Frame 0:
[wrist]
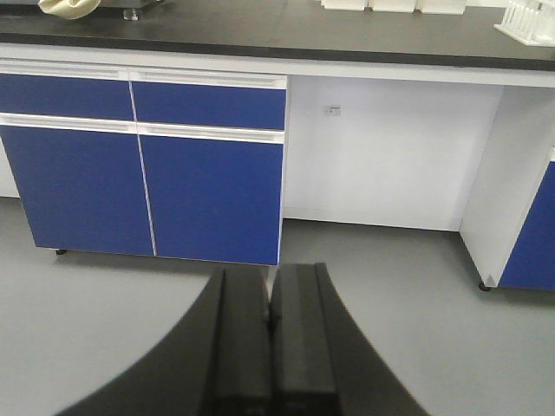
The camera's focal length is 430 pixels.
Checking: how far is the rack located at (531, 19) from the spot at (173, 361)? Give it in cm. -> Approximately 130.1 cm
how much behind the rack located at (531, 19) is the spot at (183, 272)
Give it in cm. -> Approximately 27.5 cm
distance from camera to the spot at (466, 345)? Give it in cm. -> Approximately 115.7 cm
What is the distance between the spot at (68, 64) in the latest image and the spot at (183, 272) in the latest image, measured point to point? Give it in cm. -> Approximately 68.6 cm
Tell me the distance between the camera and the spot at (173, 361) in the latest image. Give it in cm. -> Approximately 7.3 cm
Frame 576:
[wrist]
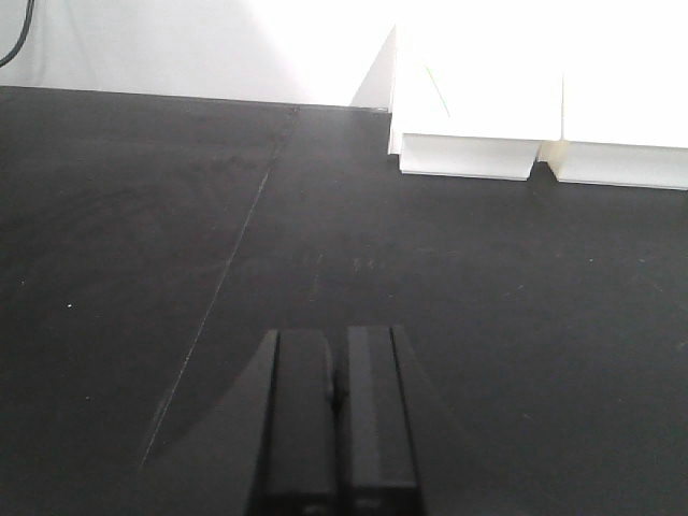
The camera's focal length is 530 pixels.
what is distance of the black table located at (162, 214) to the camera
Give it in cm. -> Approximately 46.1 cm
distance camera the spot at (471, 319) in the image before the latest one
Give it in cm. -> Approximately 123.6 cm
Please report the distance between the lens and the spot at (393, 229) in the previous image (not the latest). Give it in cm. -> Approximately 159.2 cm
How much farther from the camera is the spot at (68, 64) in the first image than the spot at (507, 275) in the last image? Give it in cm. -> 64.2 cm
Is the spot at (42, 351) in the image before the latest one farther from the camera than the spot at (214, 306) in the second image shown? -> Yes
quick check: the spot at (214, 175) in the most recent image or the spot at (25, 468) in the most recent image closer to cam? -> The spot at (25, 468) in the most recent image
